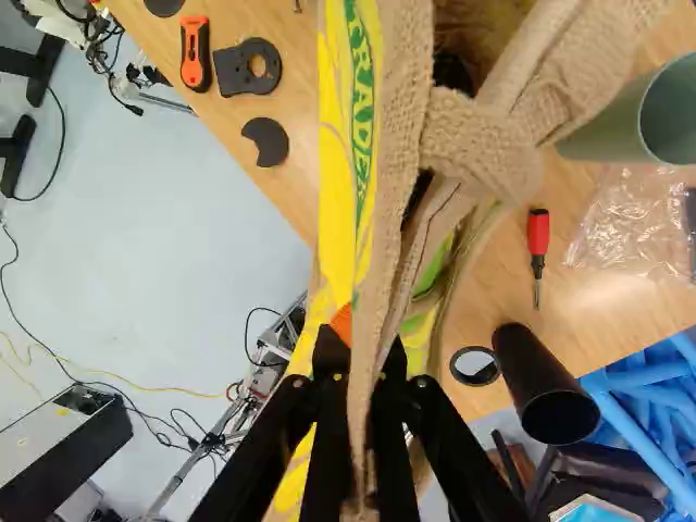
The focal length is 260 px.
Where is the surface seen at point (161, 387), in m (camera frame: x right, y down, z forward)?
(-1.378, 0.808, 1.816)

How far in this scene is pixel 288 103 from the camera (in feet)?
1.36

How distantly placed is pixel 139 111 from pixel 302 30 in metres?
0.84

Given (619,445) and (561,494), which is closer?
(561,494)

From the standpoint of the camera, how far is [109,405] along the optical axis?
187.6cm

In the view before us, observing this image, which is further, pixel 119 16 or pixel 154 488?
pixel 154 488

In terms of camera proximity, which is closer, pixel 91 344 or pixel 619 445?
pixel 619 445

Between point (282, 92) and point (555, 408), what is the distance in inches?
24.33

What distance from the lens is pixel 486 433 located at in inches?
56.72

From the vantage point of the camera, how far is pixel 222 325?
5.021 ft

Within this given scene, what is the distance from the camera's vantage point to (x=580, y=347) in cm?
45.3

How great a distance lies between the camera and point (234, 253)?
135.4 cm

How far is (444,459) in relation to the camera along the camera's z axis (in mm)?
100

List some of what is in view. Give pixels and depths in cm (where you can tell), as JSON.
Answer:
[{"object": "red screwdriver", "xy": [539, 235], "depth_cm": 38.5}, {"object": "bag", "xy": [395, 141]}]

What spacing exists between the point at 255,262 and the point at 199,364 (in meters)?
0.87

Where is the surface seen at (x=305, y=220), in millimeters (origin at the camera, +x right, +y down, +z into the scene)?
(-96, -96, 475)

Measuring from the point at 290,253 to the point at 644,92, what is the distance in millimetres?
1239

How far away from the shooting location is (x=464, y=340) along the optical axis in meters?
0.49
